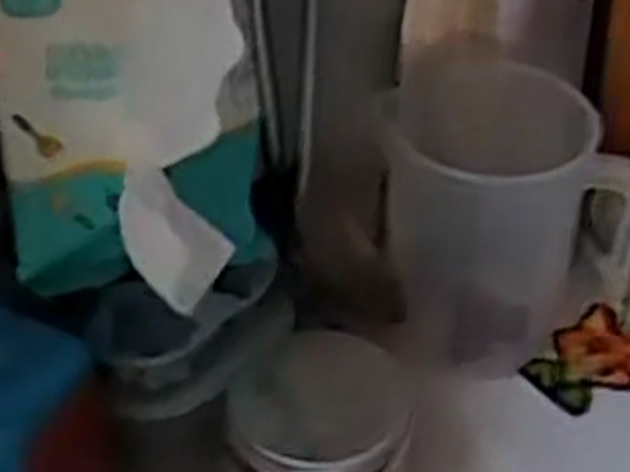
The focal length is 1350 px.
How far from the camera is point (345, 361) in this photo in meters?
0.654

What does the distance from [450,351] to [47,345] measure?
0.818 feet

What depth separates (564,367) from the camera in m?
0.751

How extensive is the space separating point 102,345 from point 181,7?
0.583 ft

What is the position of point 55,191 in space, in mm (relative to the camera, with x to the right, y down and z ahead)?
(-111, -19, 573)

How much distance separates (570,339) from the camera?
30.14 inches

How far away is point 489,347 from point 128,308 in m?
0.222

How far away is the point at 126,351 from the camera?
0.623 metres

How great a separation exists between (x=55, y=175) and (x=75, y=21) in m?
0.073

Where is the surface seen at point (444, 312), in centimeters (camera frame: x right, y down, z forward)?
(7.0, 4.1, 73.2)

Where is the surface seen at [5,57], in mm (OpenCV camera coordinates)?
(-121, -70, 522)

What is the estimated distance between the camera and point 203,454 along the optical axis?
688 millimetres

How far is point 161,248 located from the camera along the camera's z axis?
1.700ft

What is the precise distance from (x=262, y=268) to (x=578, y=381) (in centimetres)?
21.4

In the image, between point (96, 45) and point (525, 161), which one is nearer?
point (96, 45)

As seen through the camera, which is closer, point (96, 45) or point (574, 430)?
point (96, 45)

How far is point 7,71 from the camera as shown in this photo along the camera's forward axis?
1.735ft

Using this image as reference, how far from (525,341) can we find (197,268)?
276mm

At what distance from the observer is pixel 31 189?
0.576 metres

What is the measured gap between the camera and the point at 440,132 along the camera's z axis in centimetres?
73.7
